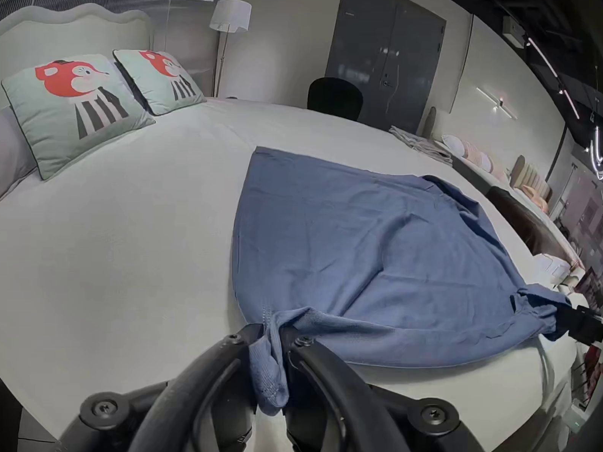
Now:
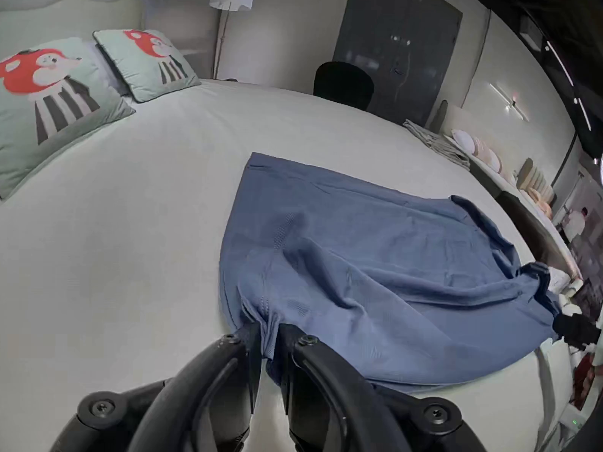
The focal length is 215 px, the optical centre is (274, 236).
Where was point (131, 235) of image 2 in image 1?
[173, 191]
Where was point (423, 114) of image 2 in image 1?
[414, 123]
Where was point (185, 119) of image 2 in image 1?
[200, 127]
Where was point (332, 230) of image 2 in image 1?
[314, 189]
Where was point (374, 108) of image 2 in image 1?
[364, 119]
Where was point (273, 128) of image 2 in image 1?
[271, 133]
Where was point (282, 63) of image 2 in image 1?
[277, 81]
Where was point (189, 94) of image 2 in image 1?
[197, 109]
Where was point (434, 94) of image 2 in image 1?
[423, 102]
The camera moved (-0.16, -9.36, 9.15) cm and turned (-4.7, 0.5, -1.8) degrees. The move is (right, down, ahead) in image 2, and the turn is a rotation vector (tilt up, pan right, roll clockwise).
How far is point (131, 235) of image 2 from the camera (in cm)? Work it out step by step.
Match in image 1: (173, 191)
Lens distortion: too large to triangulate
Estimated depth ≈ 19.0 cm
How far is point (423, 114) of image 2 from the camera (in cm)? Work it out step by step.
Match in image 1: (414, 123)
Lens distortion: too large to triangulate
Estimated depth ≈ 208.8 cm
